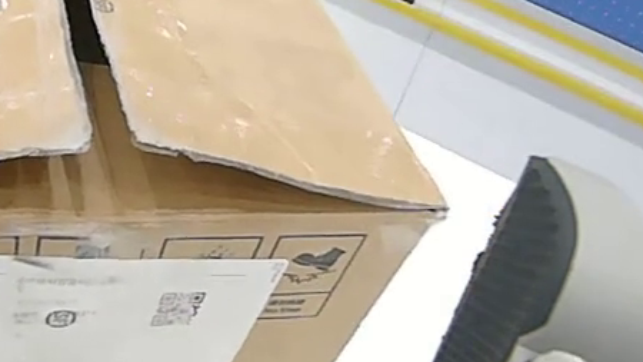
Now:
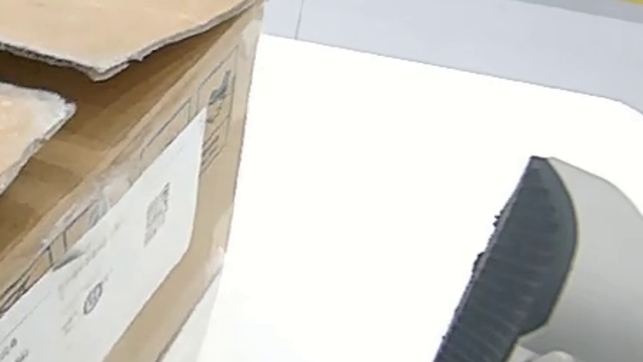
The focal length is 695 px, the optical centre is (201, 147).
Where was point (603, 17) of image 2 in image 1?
out of view
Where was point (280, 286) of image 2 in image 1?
out of view
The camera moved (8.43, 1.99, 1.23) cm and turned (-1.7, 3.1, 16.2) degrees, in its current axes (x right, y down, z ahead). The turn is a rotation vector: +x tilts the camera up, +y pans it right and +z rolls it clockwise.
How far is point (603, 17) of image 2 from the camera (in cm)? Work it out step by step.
In image 1: out of view, so can't triangulate
Estimated depth ≈ 189.7 cm
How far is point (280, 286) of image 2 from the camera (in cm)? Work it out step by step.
In image 1: out of view, so can't triangulate
Estimated depth ≈ 38.1 cm
